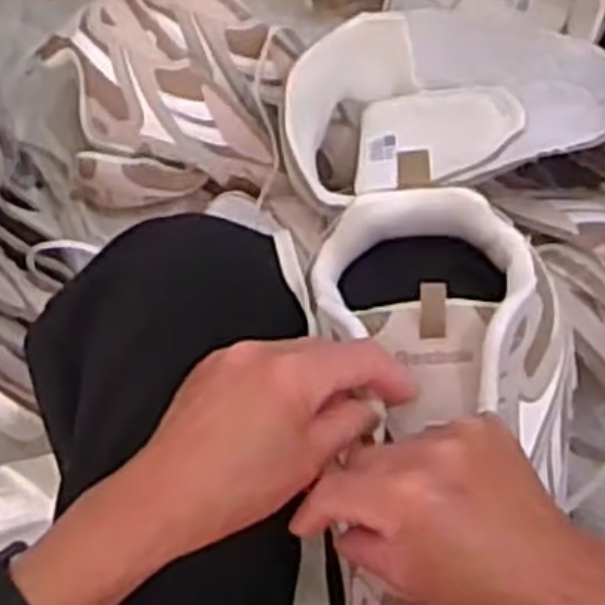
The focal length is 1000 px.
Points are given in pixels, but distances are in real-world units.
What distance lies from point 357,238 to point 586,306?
27.1 centimetres

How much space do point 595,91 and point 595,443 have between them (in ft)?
0.834

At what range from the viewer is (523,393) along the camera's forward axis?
1.444ft

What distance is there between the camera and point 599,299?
68.2 centimetres

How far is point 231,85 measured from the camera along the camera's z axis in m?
0.785

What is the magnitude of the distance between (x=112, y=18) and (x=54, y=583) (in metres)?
0.524

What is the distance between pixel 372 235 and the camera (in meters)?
0.476

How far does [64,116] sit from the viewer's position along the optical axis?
0.841 m

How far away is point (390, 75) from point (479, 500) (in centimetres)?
49.5

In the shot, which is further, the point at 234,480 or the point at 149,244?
the point at 149,244

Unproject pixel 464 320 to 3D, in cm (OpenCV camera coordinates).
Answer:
(7.1, 0.8, 44.0)

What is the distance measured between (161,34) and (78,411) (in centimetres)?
37.0

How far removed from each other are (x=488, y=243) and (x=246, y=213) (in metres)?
0.341

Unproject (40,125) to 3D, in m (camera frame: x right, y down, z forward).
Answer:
(-0.227, -0.153, 0.864)

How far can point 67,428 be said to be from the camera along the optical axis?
19.26 inches

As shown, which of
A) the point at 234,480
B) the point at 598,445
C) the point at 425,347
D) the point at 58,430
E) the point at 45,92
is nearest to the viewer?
the point at 234,480

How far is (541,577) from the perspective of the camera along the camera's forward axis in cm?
36.7

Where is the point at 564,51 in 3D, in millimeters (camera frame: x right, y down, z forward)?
(182, -175, 715)

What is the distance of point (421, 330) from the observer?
0.440 m

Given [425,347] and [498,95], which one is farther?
[498,95]

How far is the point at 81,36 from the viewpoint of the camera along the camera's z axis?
0.766m

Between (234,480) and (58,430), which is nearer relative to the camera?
(234,480)

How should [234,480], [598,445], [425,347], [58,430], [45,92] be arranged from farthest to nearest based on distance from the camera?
[45,92]
[598,445]
[58,430]
[425,347]
[234,480]
